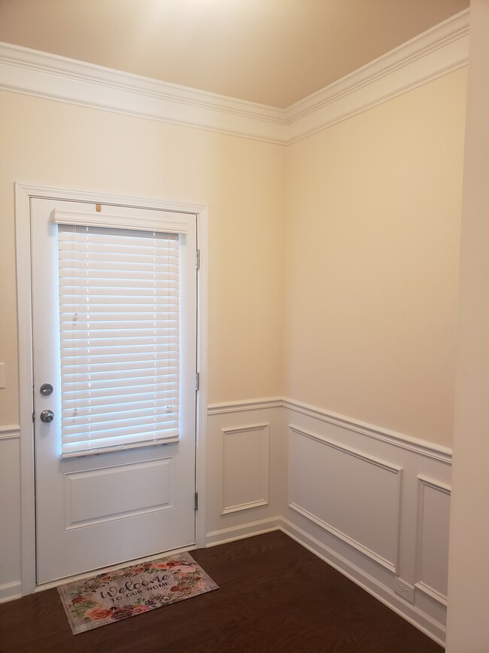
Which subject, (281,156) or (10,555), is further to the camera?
(281,156)

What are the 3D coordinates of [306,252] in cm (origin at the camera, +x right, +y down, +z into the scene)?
(41, -49, 314)

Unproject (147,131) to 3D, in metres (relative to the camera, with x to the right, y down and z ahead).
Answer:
(-0.58, -1.15, 2.82)

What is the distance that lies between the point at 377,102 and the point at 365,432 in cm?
179

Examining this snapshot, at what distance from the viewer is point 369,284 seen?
263cm

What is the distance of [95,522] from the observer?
278 cm

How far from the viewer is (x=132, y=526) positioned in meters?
2.89

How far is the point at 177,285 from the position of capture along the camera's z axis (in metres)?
2.95

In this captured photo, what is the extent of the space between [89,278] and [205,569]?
184 centimetres

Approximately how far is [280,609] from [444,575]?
0.85 m

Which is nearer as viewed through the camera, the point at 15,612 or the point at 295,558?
the point at 15,612

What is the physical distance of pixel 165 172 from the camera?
288 cm

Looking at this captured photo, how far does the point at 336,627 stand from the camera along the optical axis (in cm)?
234

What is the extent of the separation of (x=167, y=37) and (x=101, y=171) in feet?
2.59

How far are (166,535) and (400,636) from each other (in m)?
1.45

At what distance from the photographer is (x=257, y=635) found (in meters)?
2.28

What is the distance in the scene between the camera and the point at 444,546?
221 cm

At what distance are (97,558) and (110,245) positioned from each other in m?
1.82

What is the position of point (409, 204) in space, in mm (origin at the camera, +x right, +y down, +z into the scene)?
(826, -609, 2379)

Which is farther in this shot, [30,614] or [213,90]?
[213,90]

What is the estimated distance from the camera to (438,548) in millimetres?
2234
